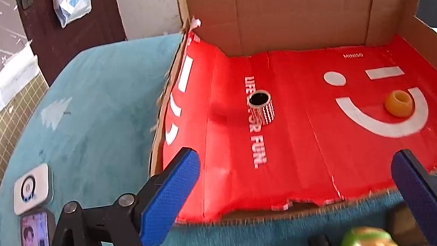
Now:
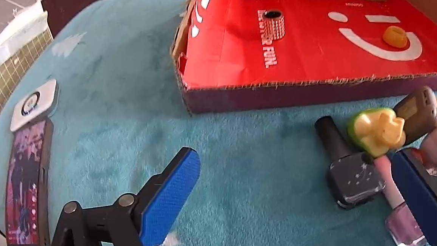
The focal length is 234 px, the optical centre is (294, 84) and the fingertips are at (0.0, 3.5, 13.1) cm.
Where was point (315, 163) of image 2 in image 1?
out of view
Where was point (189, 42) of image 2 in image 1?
[165, 157]
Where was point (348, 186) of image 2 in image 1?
out of view
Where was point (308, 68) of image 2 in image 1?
[301, 166]
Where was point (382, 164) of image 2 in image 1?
out of view
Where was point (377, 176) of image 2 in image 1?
out of view
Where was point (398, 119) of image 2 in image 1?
out of view
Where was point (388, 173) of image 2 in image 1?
out of view
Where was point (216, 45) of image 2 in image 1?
[198, 145]
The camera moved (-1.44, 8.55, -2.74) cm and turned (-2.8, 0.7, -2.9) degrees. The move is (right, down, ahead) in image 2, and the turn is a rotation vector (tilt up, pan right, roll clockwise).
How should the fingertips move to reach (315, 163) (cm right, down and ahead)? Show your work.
Same point in image 1: out of view, so can't triangulate
Depth ≈ 17.1 cm
Right of the camera ≈ 1.6 cm
Down from the camera ≈ 6.1 cm
From the fingertips = (right, down, depth) - fingertips = (1.6, 6.1, 17.1) - (0.0, 3.5, 13.1) = (1.6, 2.6, 4.0) cm
Between the fingers? no
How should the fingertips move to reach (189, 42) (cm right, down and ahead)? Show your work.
Same point in image 1: (165, 157)
Lens distortion: too large to triangulate
Depth ≈ 18.6 cm
Right of the camera ≈ -9.1 cm
Down from the camera ≈ -3.6 cm
From the fingertips = (right, down, depth) - fingertips = (-9.1, -3.6, 18.6) - (0.0, 3.5, 13.1) = (-9.1, -7.1, 5.5) cm
Between the fingers? no
